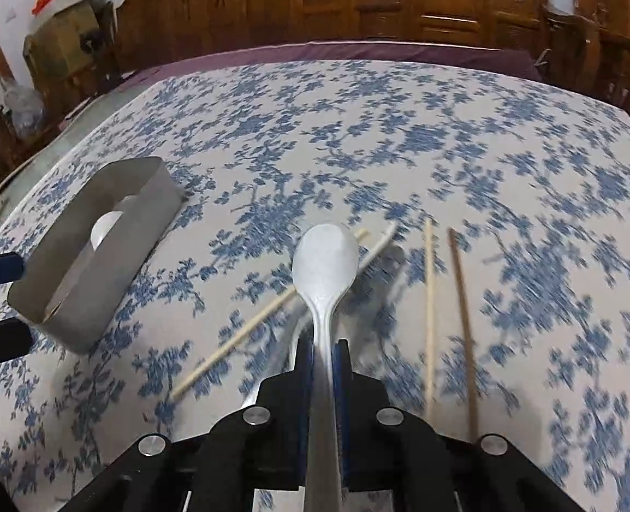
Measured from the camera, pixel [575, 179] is 273 millimetres away.
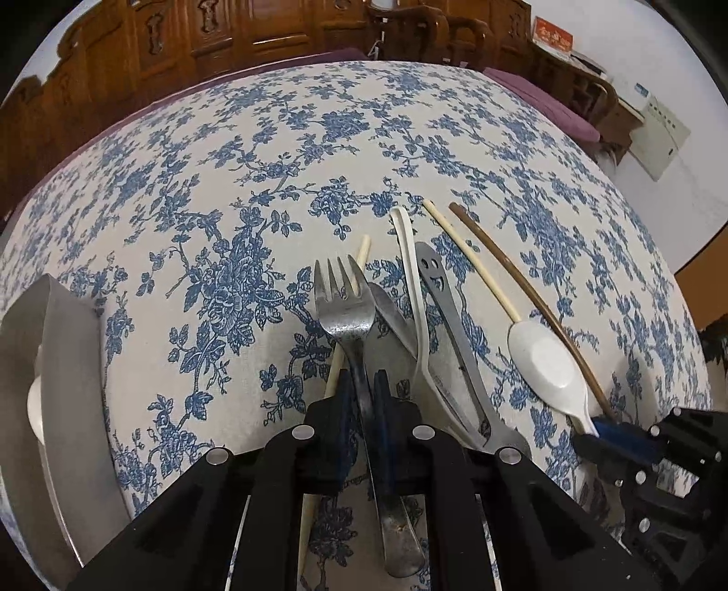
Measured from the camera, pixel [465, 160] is 216 millimetres away.
